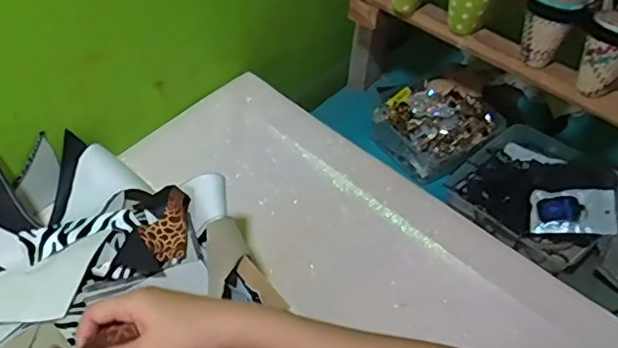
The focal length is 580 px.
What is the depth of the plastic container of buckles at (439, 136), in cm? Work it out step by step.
Opposite edges: (398, 162), (478, 95)
Real size ~ 17.0 cm
Size in the image = sqrt((478 - 398)**2 + (162 - 95)**2) = 104 px
Distance from the camera = focal length * real size / size in the image = 580 * 17.0 / 104 = 94.8 cm
